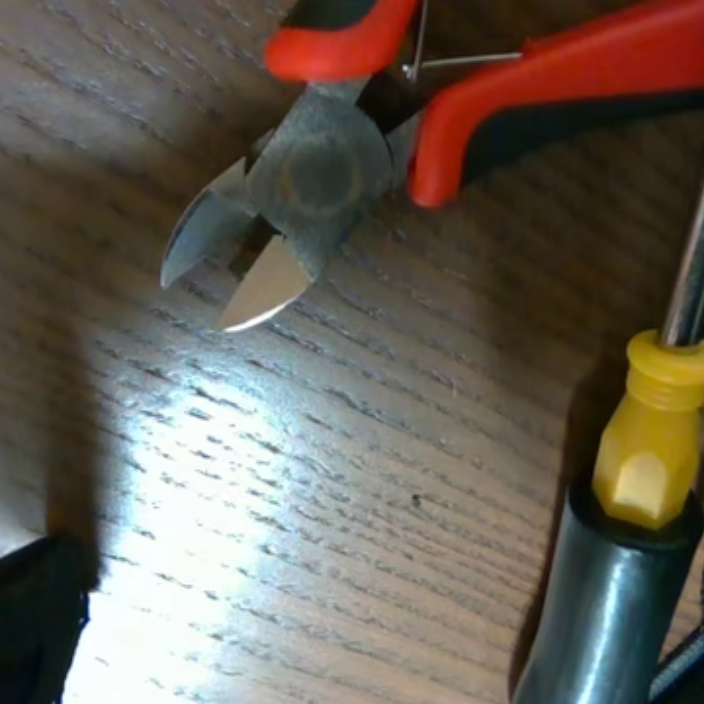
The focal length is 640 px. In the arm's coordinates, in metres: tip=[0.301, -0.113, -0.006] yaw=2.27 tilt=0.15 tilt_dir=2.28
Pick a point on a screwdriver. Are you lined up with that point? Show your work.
Screwdriver: at (648, 487)
Where the gripper would land: (384, 544)
Error right in the image ≈ 0.032 m
Error up in the image ≈ 0.021 m
Image right, in the arm's axes = (cos(yaw), sin(yaw)) = (cos(2.27), sin(2.27)) = (-0.644, 0.765)
Image up, in the arm's axes = (-sin(yaw), cos(yaw)) = (-0.765, -0.644)
Move = error right × image right + error up × image up = 0.032 × (-0.644, 0.765) + 0.021 × (-0.765, -0.644) = (-0.037, 0.011) m
Target = tip + move = (0.301, -0.113) + (-0.037, 0.011) = (0.264, -0.102) m
Distance to move = √((-0.037)² + 0.011²) = 0.039 m
Lined up (within 0.02 m)? 0.039 ≥ 0.02, so no
